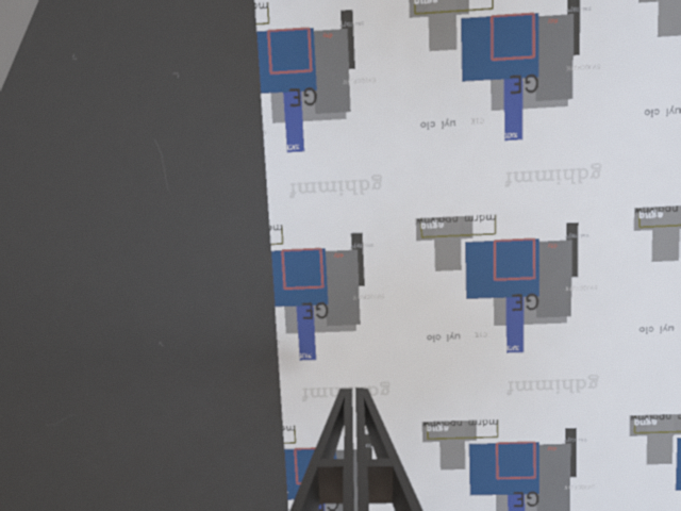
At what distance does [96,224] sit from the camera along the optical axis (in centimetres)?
15.7

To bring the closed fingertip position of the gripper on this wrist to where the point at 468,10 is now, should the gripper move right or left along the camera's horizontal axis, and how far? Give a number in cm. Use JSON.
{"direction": "right", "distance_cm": 3.6}

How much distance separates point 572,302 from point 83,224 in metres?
0.168

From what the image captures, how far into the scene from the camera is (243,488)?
0.166 m

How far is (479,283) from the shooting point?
0.155 metres

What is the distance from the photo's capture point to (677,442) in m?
0.159

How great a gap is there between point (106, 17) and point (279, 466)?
163mm

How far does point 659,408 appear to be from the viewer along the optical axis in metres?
0.158

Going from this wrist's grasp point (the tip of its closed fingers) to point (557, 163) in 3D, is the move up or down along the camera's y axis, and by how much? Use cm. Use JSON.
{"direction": "up", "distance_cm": 7.2}

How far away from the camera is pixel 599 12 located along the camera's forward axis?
0.144 m

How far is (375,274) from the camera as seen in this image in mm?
156

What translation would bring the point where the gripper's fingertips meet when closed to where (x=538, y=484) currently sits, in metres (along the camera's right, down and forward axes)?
(0.066, 0.038, 0.027)

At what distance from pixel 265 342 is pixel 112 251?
0.061 m

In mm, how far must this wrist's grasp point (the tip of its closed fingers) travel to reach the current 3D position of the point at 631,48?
139

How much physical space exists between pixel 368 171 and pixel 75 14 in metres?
0.108

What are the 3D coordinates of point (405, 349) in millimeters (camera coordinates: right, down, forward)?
(23, 32, 158)

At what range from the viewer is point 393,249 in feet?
0.507

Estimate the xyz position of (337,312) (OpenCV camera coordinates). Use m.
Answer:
(-0.001, 0.020, 0.158)

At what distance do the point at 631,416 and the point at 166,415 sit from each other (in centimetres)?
16.2

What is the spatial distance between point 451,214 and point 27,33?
0.152 meters

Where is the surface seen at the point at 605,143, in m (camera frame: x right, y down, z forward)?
(0.086, -0.036, 0.148)

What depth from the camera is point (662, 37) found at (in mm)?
144
